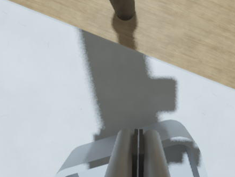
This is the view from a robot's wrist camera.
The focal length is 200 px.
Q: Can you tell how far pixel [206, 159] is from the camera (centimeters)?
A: Around 22.0 cm.
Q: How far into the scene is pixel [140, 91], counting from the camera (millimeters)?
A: Somewhere near 215 mm.
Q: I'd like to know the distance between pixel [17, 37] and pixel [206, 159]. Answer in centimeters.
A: About 25.0 cm, straight-line.
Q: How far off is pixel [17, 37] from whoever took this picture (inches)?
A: Maybe 8.6 in.
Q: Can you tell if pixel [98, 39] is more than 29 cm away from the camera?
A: Nope
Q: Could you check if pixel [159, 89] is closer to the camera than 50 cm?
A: Yep
